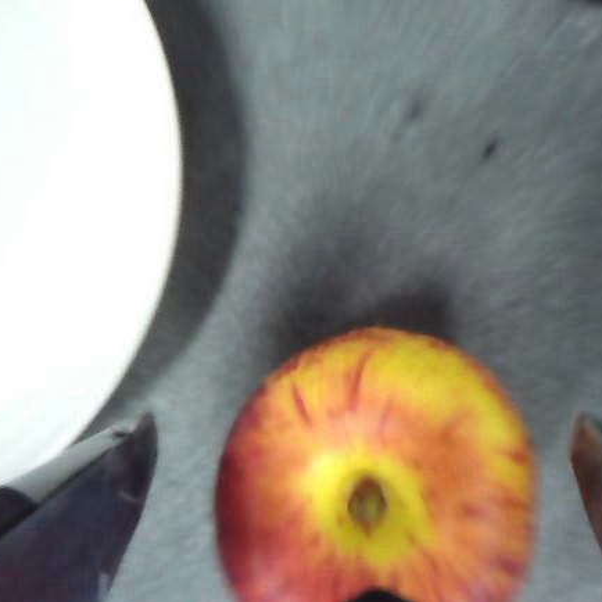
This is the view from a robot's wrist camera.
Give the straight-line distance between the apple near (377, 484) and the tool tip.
1.8 cm.

